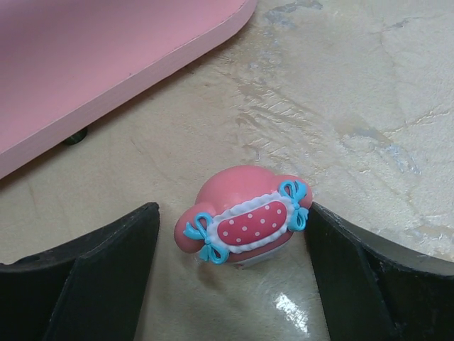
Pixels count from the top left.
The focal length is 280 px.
Measured left/right from the fingertips, the pink toy @ (248, 211) sits 0.3 in right.
From where the picture was taken, the pink toy @ (248, 211) is about 3.9 in away.
